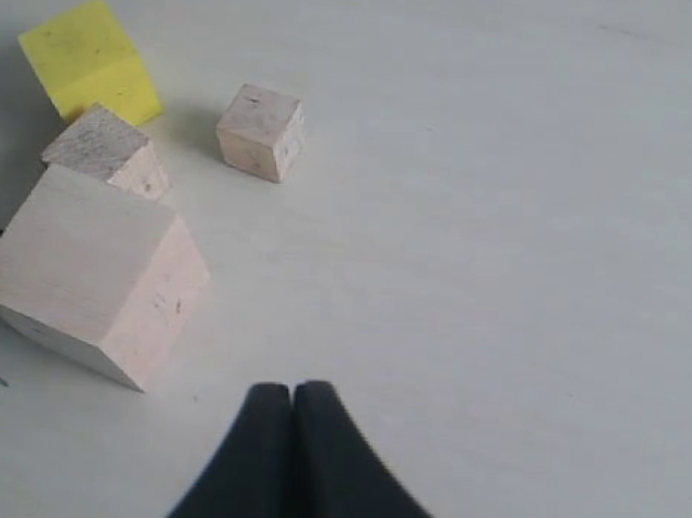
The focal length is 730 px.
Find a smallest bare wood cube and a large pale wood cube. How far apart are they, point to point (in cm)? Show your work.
Smallest bare wood cube: at (260, 129), depth ≈ 43.8 cm
Large pale wood cube: at (95, 270), depth ≈ 35.7 cm
Gap across the image ≈ 11.2 cm
Depth gap = 43.8 - 35.7 = 8.1 cm
Straight-line distance = sqrt(gap across the image^2 + depth gap^2) = sqrt(11.2^2 + 8.1^2) = 13.8 cm
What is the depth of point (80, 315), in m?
0.348
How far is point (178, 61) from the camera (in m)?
0.526
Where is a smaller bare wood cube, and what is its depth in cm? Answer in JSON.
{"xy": [101, 144], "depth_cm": 42.6}
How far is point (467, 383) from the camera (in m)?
0.391
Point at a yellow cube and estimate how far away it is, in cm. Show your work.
Position in the image: (85, 61)
Opposite edges: (50, 95), (135, 50)
Size in pixels = sqrt((135 - 50)^2 + (95 - 50)^2) = 96 px
True size ≈ 5.8 cm
Distance = focal length * true size / size in pixels = 730 * 5.8 / 96 = 44.1 cm
